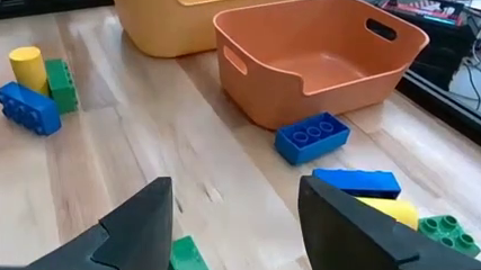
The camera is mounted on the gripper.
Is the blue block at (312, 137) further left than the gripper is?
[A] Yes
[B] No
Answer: [B] No
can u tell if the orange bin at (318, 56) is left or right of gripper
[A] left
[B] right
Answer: [B] right
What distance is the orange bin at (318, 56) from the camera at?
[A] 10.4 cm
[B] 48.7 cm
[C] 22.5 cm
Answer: [B] 48.7 cm
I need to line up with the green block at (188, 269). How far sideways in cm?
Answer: 1.7 cm to the left
